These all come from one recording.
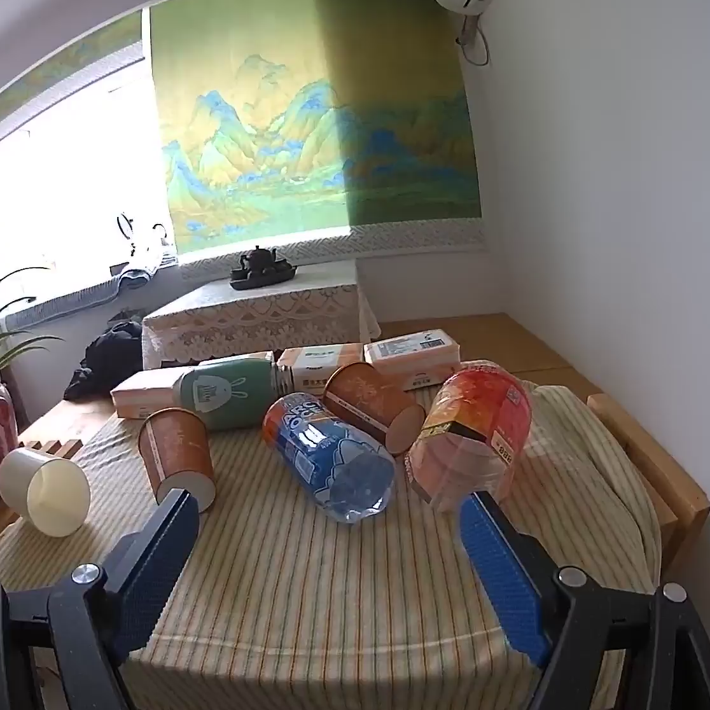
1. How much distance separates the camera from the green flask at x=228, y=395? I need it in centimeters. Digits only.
41.0
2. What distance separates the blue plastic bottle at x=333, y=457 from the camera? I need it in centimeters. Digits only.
26.9
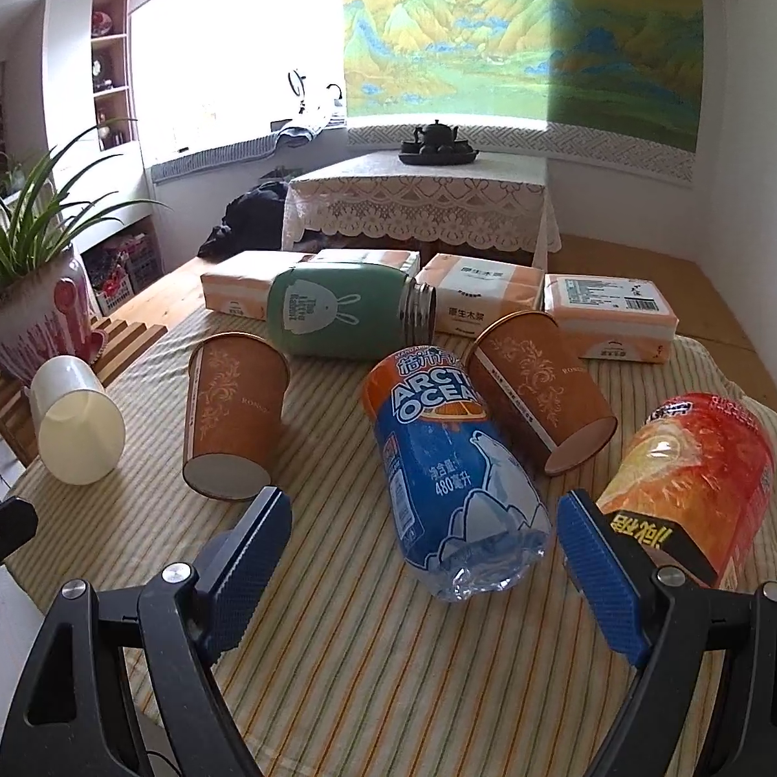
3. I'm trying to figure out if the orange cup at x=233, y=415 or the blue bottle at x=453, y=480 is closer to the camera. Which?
blue bottle
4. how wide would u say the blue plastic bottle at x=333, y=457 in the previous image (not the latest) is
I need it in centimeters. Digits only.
5.9
